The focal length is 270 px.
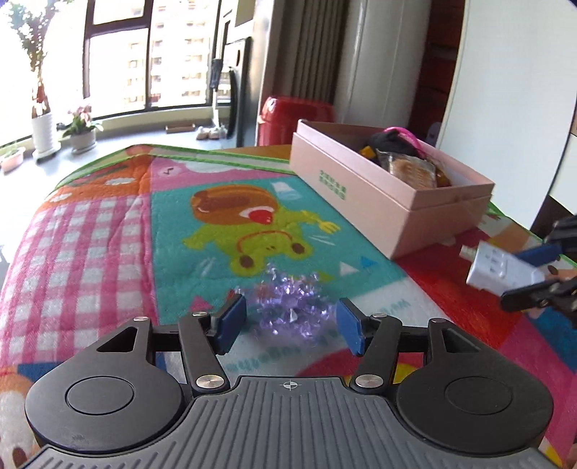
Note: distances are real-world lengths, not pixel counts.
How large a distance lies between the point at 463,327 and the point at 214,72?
8.561 ft

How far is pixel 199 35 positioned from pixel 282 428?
3057 millimetres

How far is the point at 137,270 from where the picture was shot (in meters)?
0.177

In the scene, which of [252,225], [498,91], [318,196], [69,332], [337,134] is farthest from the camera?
[498,91]

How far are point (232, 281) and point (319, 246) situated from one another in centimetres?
8.3

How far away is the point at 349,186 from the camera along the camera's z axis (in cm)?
25.7

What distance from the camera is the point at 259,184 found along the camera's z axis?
31.6cm

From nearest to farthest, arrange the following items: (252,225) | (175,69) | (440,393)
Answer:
(440,393) < (252,225) < (175,69)

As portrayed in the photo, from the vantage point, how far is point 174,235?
217 millimetres

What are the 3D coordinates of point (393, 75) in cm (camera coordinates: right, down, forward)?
(39.6, -61.7, 84.3)

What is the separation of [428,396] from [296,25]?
121.3 cm

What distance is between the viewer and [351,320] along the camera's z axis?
10.9 cm

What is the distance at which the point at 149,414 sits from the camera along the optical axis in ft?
0.147

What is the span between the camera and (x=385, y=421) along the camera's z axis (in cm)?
4.6

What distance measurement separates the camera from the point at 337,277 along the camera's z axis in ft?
0.668

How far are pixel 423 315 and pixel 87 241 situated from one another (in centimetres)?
28.2

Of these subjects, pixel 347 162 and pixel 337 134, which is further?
pixel 337 134

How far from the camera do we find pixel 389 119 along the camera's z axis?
38.03 inches

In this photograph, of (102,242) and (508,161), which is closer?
(102,242)

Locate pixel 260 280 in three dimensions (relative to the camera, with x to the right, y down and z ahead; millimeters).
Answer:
(-20, 30, 190)

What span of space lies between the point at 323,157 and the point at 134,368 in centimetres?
27.2

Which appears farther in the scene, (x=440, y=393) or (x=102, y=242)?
(x=102, y=242)

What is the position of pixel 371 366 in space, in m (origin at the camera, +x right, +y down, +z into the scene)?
(0.023, 0.035, 0.067)
